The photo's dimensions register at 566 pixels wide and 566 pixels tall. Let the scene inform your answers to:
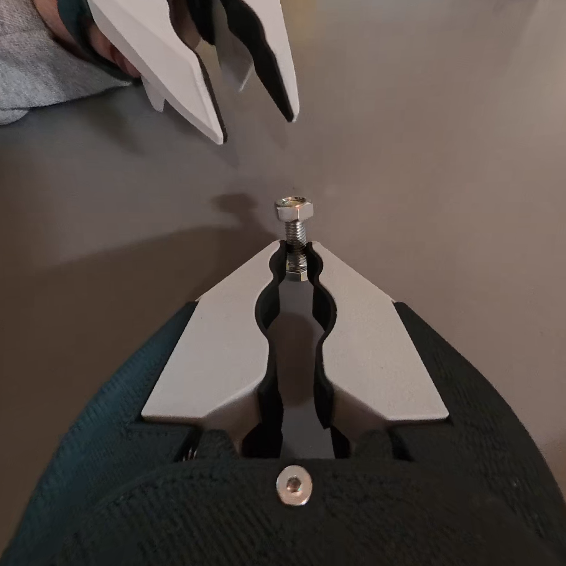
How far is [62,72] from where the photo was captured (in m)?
0.199

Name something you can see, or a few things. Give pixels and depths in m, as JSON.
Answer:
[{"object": "silver hex-head bolt", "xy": [294, 218], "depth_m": 0.138}, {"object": "grey table", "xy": [487, 181], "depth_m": 0.180}, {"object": "nut", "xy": [298, 272], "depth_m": 0.151}]

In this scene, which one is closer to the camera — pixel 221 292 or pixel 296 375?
pixel 221 292

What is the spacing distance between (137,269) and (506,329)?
0.640 ft

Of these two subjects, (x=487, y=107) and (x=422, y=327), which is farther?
(x=487, y=107)

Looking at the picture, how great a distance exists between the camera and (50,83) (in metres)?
0.203

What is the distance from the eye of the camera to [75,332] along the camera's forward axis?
0.163 m

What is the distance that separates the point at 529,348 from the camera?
145mm

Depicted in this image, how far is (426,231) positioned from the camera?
0.562 ft

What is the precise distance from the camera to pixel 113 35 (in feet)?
0.378

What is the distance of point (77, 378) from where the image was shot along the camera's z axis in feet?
0.509

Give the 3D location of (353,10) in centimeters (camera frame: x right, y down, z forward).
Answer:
(5.9, -22.7, 24.6)

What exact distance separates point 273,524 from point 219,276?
0.435 ft

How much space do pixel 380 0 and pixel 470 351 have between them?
0.291 m

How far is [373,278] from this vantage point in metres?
0.163

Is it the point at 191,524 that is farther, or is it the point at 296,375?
the point at 296,375

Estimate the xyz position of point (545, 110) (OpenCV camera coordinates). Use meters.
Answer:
(0.178, -0.117, 0.197)

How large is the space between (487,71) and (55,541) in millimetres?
312
